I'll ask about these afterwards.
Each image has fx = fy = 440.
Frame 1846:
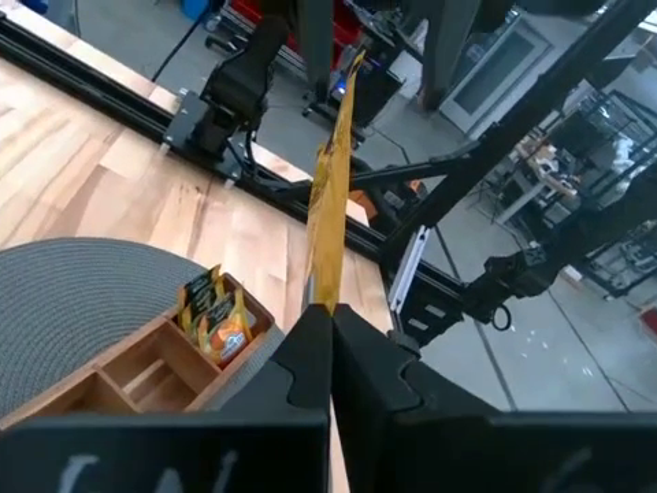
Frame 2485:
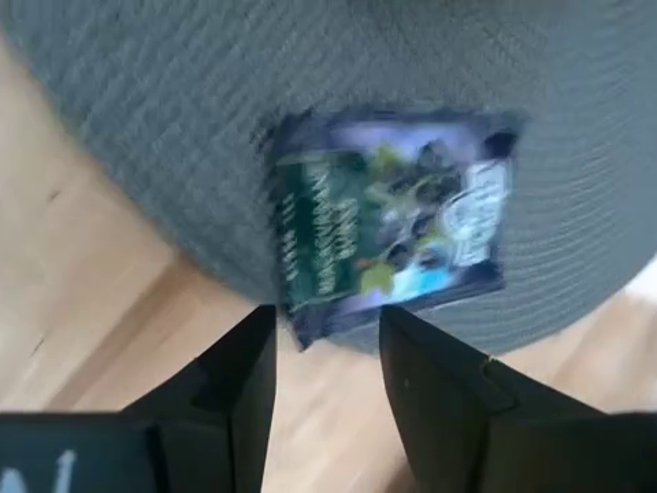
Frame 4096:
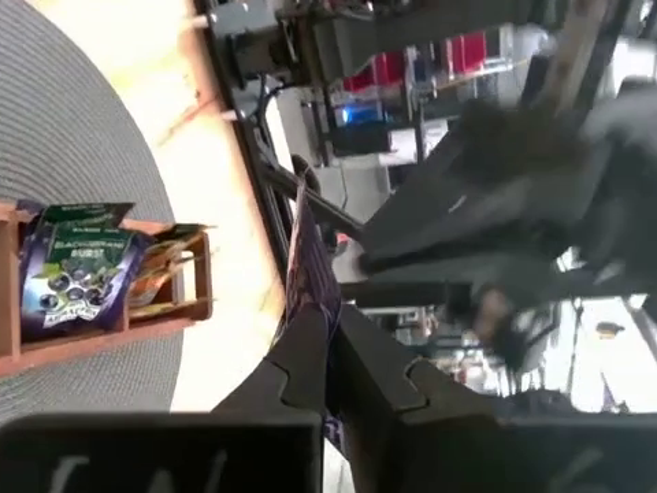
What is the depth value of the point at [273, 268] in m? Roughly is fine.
0.7 m.

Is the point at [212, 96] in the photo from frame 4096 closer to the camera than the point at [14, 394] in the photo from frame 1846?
No.

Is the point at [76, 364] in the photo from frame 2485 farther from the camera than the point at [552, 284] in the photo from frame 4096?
No.

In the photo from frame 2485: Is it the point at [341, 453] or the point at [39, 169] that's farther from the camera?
The point at [341, 453].

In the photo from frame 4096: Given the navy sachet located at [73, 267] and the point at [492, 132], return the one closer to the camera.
The point at [492, 132].

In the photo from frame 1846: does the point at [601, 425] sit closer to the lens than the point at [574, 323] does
Yes.

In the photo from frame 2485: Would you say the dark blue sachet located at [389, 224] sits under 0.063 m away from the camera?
No.

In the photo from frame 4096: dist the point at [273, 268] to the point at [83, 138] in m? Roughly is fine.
0.4 m.

